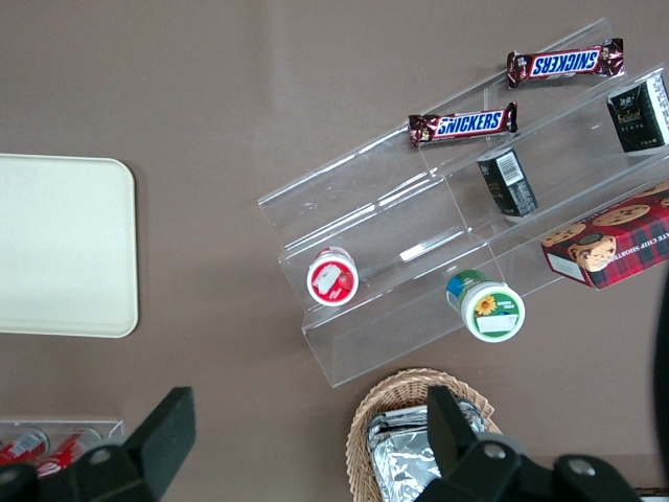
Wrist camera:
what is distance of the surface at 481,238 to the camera 55.0 cm
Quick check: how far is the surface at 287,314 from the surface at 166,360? 19.4 cm
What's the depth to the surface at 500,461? 9.7 cm
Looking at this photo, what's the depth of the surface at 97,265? 59.2 cm
